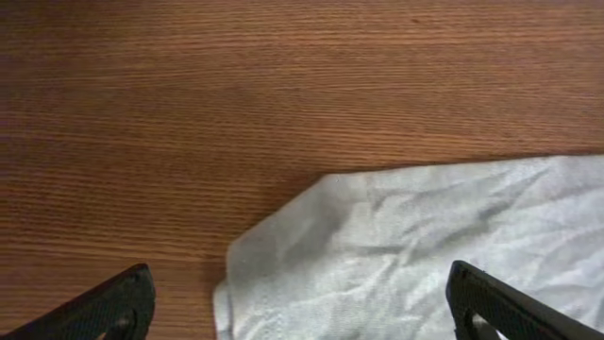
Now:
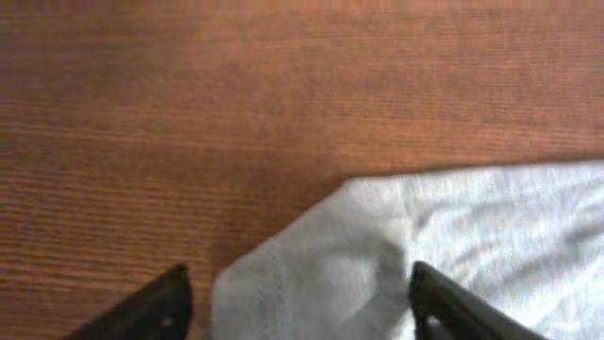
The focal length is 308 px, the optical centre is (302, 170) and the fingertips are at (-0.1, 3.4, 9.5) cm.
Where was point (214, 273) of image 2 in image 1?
[227, 243]
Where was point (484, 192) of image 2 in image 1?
[424, 183]
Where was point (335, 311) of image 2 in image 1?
[315, 268]
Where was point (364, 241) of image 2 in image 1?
[336, 219]
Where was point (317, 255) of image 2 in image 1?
[302, 229]
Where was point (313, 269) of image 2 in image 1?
[300, 238]
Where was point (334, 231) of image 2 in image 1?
[314, 212]
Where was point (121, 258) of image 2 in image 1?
[152, 234]
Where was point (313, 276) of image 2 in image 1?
[299, 243]
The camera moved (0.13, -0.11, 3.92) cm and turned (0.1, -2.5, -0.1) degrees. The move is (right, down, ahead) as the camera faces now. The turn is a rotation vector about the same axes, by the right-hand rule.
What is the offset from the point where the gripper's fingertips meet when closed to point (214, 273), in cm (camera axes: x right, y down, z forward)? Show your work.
Same point in image 1: (227, 243)
Lens distortion: small
With the camera's turn undone = (227, 243) rotated by (-0.1, 2.5, 0.1) degrees = (241, 243)
Disparity in y = 243 - 273 = -30 px
Pixels from centre = 243 - 170 = 73 px
Depth = (focal length * move down - pixels from centre * move ahead) / disparity = (308 * (-0.11) - 73 * 3.92) / (-30) = (-33.88 - 286.16) / (-30) = -320.04 / (-30) = 10.7 cm
Right of the camera = (x - centre x) * depth / focal length = (214 - 302) * 10.7 / 308 = -3.1 cm
Down from the camera = (y - centre y) * depth / focal length = (273 - 170) * 10.7 / 308 = 3.6 cm
Offset = (right, down, depth) - fingertips = (-3.1, 3.6, 10.7) - (-0.1, 3.4, 9.5) = (-3.0, 0.2, 1.2) cm
Is that point where the fingertips would close? maybe
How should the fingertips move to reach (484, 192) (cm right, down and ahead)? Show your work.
Same point in image 1: (424, 183)
Lens distortion: small
With the camera's turn undone = (424, 183) rotated by (-0.1, 2.5, 0.1) degrees = (440, 184)
Disparity in x = 440 - 484 = -44 px
Pixels from centre = 440 - 302 = 138 px
Depth = (focal length * move right - pixels from centre * move ahead) / disparity = (308 * 0.13 - 138 * 3.92) / (-44) = (40.04 - 540.96) / (-44) = -500.92 / (-44) = 11.4 cm
Right of the camera = (x - centre x) * depth / focal length = (484 - 302) * 11.4 / 308 = 6.7 cm
Down from the camera = (y - centre y) * depth / focal length = (192 - 170) * 11.4 / 308 = 0.8 cm
Offset = (right, down, depth) - fingertips = (6.7, 0.8, 11.4) - (-0.1, 3.4, 9.5) = (6.8, -2.6, 1.9) cm
Is that point where the fingertips would close? no
